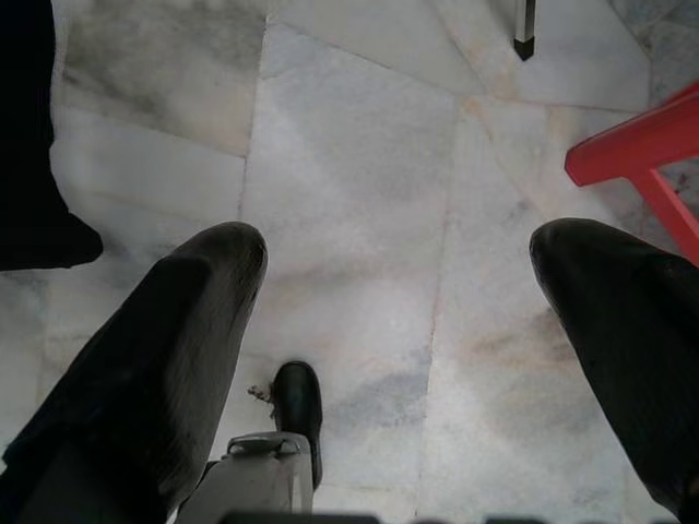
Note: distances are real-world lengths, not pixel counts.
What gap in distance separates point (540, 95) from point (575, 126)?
7.6 cm

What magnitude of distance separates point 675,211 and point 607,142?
0.130m

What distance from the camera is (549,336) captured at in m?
0.691

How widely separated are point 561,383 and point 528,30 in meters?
0.547

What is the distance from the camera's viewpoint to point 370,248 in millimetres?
690

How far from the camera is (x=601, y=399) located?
81 millimetres

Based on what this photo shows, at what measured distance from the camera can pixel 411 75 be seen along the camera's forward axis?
71.2 centimetres

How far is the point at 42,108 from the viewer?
2.265 ft

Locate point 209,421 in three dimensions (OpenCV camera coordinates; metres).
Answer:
(-0.024, 0.029, 0.076)

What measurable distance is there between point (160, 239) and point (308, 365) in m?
0.302

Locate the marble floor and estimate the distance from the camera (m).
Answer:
[360,164], 0.699 m

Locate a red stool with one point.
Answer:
(646, 147)

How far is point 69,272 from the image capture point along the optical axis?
2.218 ft

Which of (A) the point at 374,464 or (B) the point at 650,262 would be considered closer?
(B) the point at 650,262

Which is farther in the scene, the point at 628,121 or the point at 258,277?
the point at 628,121

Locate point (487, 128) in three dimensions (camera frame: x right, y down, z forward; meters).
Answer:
(0.225, -0.205, 0.710)

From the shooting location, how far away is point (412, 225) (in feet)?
2.279

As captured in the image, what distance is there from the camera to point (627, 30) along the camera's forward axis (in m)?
0.733

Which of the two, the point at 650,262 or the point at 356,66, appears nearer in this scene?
the point at 650,262
